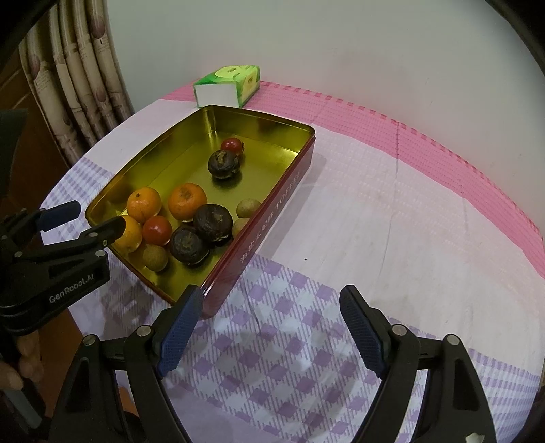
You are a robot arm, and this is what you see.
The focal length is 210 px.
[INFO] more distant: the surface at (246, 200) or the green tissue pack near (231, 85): The green tissue pack near (231, 85).
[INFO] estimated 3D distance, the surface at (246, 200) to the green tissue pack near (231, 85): 26.6 centimetres.
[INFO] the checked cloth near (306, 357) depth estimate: 14.6 centimetres.
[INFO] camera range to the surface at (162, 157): 24.5 centimetres.
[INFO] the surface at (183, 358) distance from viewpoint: 14.2 centimetres.
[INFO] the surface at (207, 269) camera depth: 18.6 centimetres.
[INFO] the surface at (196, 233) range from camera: 18.3 centimetres.
